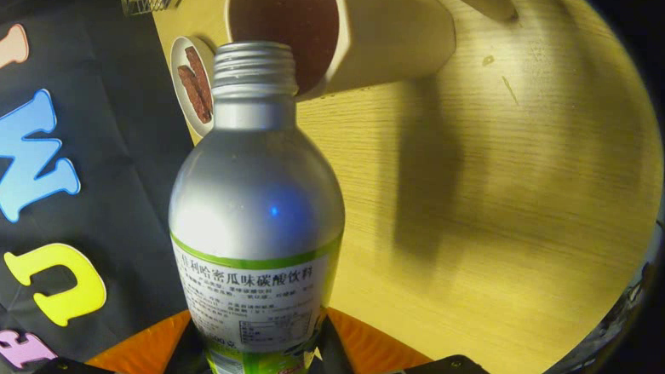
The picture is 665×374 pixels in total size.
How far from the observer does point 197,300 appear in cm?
8.4

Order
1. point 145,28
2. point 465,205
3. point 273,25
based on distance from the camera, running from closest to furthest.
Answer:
point 273,25 → point 465,205 → point 145,28

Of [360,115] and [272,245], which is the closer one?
[272,245]

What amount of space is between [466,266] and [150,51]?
2.831 feet

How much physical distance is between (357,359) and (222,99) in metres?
0.119

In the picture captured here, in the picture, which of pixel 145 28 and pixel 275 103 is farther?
pixel 145 28

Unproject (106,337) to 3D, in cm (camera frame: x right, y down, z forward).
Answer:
(-67.5, 55.5, 53.1)

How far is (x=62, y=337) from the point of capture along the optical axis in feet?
1.419

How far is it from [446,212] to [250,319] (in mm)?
195

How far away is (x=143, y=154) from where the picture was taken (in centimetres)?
60.0

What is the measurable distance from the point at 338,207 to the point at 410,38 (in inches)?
4.03

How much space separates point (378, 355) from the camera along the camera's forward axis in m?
0.093

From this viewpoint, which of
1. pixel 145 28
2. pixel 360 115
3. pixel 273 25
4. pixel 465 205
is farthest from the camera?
pixel 145 28

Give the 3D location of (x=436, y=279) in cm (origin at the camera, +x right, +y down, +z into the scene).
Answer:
(11.2, 10.3, 26.1)

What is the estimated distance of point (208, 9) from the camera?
1.034ft

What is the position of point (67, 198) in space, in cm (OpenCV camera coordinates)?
(-67.6, 2.4, 48.2)

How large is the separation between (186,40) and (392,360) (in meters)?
0.505

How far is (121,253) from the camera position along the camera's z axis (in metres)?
0.579

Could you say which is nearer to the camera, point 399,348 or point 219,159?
point 219,159

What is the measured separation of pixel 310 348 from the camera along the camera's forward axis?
113 mm

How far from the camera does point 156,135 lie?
0.614 metres

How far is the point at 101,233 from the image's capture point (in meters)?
0.544

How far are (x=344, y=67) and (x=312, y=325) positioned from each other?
122 mm
